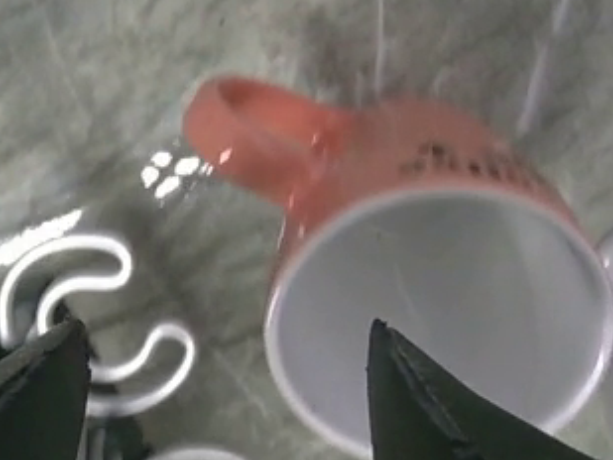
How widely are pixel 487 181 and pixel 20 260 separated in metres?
0.17

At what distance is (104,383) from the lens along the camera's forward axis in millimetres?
271

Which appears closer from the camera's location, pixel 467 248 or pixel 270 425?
pixel 467 248

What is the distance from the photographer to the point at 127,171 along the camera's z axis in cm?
23.6

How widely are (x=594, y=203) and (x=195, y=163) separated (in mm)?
120

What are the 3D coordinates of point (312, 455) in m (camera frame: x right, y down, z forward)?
(0.002, 0.084, 0.289)

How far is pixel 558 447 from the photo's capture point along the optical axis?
9.2 centimetres

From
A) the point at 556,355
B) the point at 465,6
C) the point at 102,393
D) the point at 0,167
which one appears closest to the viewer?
the point at 556,355

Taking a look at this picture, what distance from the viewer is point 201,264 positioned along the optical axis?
0.25 metres

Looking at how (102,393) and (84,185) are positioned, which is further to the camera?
(102,393)

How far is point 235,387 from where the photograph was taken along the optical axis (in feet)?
0.90

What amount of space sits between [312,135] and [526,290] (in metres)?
0.06

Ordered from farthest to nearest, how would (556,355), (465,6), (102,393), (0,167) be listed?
1. (102,393)
2. (0,167)
3. (465,6)
4. (556,355)

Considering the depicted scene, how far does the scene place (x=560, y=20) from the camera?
21.5 centimetres

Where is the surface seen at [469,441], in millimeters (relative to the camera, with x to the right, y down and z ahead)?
(19, 24, 91)

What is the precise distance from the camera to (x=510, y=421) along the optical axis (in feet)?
0.33

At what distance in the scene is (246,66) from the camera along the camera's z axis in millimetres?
221

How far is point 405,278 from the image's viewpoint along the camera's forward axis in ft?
0.82

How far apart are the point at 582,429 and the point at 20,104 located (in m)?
0.22

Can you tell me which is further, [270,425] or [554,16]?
[270,425]

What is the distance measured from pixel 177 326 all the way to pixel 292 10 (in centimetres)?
11.0

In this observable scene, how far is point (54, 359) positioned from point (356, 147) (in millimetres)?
78

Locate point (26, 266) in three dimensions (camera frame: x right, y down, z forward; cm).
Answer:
(-9.2, 1.2, 25.2)
